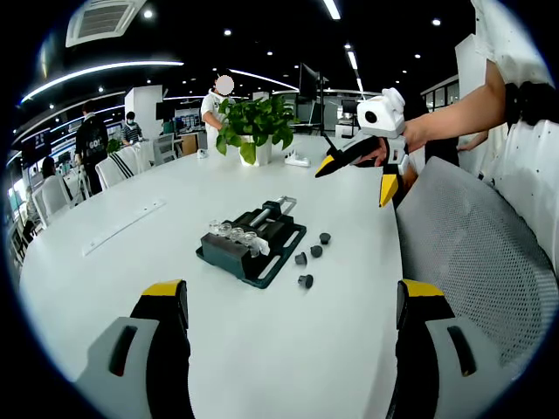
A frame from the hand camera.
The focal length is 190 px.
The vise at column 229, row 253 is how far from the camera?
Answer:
~19.6 cm.
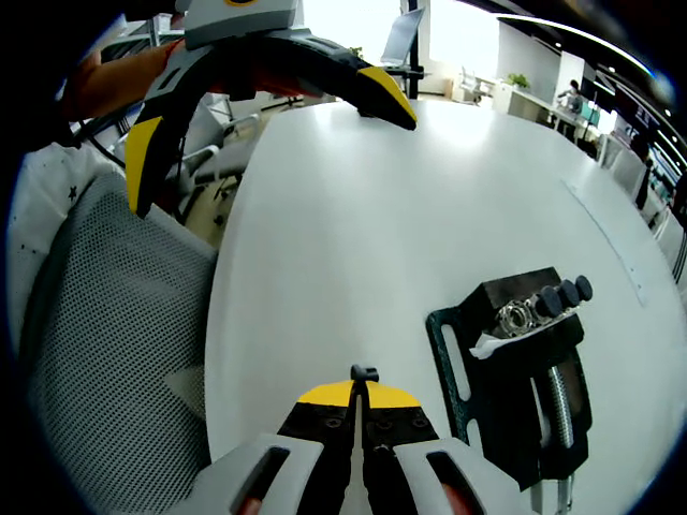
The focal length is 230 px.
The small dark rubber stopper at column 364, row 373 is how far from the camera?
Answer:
~11.9 cm.
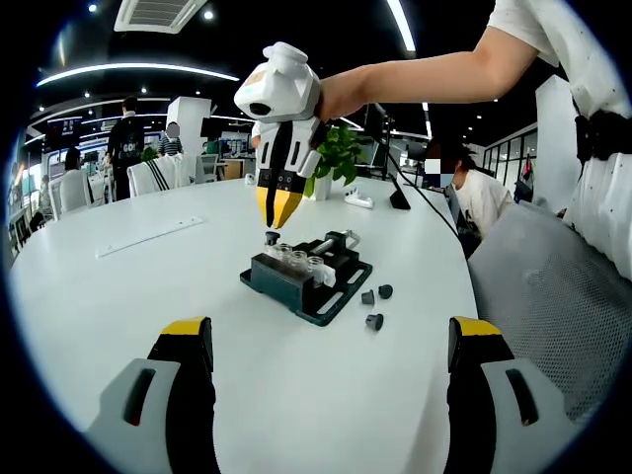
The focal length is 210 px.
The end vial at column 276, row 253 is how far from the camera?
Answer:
~21.7 cm.
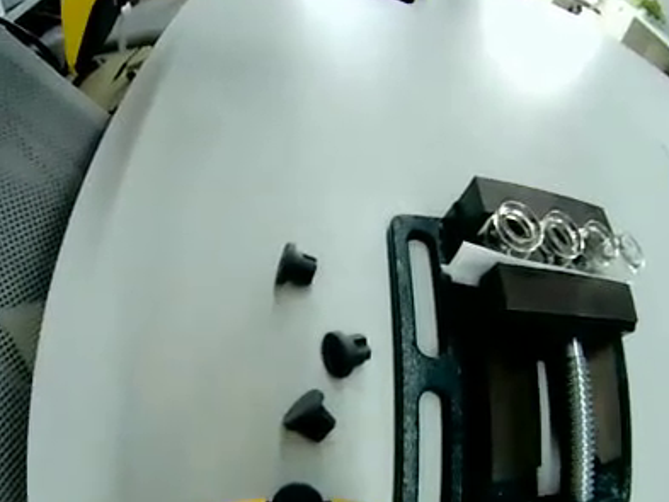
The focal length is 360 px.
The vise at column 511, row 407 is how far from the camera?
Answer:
~11.6 cm.
